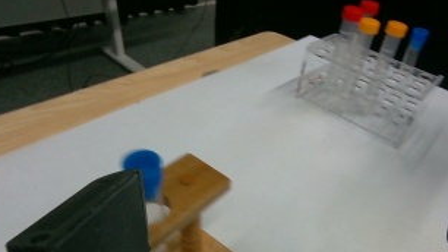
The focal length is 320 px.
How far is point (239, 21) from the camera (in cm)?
147.6
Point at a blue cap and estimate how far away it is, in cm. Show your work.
Position in the image: (141, 158)
Opposite edges: (134, 151), (159, 187)
Size in the image = sqrt((159 - 134)^2 + (187 - 151)^2) = 44 px
Real size: about 1.9 cm
Distance from the camera = focal length * real size / size in the image = 320 * 1.9 / 44 = 13.8 cm
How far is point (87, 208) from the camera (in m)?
0.063
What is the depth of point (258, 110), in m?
0.405
